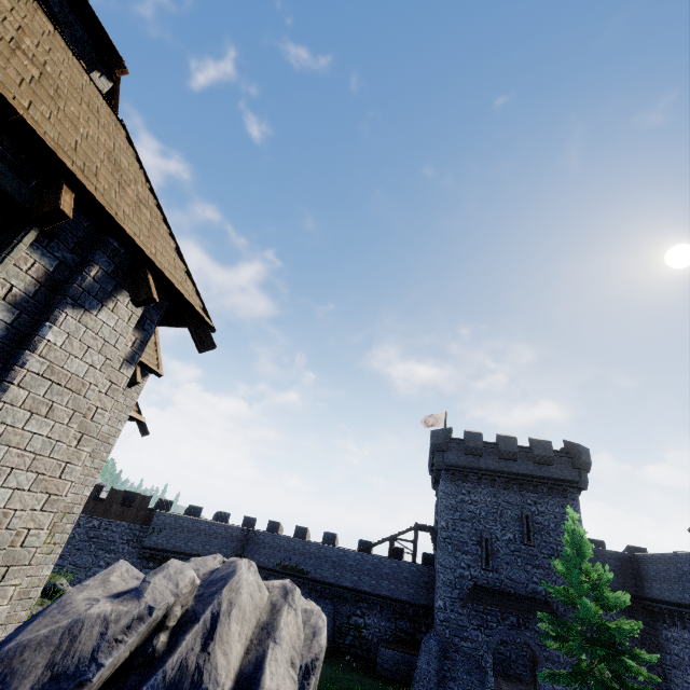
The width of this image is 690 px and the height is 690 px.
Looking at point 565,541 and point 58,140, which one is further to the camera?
point 565,541

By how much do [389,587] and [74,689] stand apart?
2872cm

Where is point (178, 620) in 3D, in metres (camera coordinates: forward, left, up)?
(5.40, 2.61, -4.31)

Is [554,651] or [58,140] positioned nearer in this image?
[58,140]

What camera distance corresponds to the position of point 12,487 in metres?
3.65

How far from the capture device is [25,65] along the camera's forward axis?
3898 millimetres

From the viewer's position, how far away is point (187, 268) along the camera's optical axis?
634 centimetres

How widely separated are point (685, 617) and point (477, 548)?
1134 cm

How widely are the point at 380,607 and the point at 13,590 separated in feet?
98.5

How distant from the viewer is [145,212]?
18.4 ft

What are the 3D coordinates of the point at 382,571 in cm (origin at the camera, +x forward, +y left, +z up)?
(2802, -302, -1843)

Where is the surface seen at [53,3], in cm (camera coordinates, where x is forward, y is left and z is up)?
(729, 616, 721)

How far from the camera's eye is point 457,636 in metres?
22.8

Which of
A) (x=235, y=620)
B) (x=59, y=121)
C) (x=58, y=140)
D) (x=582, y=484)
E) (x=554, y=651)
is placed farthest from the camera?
(x=582, y=484)

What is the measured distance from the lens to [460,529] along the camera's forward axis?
84.9 feet

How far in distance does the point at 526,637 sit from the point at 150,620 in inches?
1063

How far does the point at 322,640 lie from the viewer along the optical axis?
662 centimetres

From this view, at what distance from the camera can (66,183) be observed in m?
3.77

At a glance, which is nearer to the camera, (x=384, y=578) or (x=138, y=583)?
(x=138, y=583)

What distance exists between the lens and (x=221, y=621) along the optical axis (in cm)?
542

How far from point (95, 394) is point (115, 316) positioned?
1092 mm

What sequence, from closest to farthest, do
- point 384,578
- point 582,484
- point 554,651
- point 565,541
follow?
1. point 565,541
2. point 554,651
3. point 582,484
4. point 384,578

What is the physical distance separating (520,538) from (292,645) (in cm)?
2516
